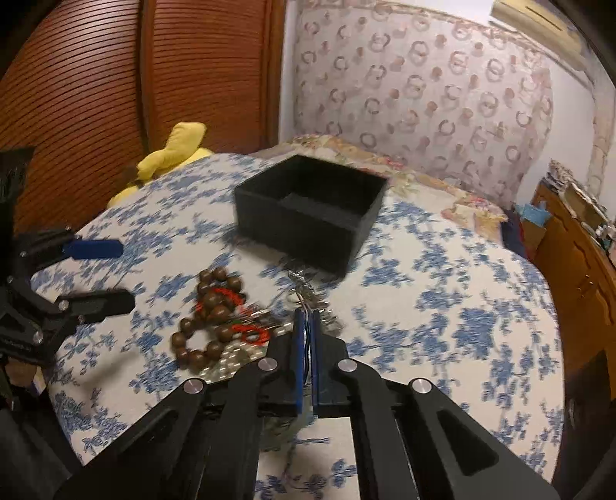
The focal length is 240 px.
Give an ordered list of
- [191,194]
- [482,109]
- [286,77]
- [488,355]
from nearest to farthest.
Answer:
[488,355], [191,194], [482,109], [286,77]

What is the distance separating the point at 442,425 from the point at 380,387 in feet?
0.08

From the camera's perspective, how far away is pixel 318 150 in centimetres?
120.5

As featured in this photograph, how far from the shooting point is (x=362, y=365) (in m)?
0.08

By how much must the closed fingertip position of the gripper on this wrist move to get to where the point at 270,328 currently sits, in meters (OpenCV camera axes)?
(-0.027, 0.012, 0.033)

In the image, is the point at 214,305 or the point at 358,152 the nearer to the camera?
the point at 214,305

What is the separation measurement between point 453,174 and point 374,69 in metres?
1.11

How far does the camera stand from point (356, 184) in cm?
28.1

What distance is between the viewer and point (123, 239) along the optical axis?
9.50 inches

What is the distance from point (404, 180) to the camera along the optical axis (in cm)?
110.2

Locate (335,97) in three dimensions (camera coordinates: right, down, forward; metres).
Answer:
(0.252, -1.435, 1.730)

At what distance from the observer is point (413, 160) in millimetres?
1764

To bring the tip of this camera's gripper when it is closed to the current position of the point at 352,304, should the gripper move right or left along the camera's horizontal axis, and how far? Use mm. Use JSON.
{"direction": "right", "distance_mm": 38}

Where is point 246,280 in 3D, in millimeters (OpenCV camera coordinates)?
(-55, 19, 210)

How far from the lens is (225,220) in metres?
0.28

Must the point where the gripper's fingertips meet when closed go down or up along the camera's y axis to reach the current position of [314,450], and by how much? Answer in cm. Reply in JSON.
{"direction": "down", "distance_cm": 8.2}

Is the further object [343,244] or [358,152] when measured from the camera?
[358,152]

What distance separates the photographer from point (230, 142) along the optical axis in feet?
3.47

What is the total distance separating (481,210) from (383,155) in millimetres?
1152

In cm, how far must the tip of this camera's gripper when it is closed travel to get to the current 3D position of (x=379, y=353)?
7.4

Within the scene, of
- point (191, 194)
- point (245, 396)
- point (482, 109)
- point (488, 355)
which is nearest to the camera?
point (245, 396)

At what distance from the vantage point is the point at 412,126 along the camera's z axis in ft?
5.23

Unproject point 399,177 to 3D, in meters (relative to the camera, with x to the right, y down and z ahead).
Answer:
(0.479, -0.425, 1.114)

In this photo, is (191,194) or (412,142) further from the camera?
(412,142)

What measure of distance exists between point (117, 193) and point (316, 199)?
56.5 centimetres

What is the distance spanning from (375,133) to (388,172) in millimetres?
912

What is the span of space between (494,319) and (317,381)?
22.6 centimetres
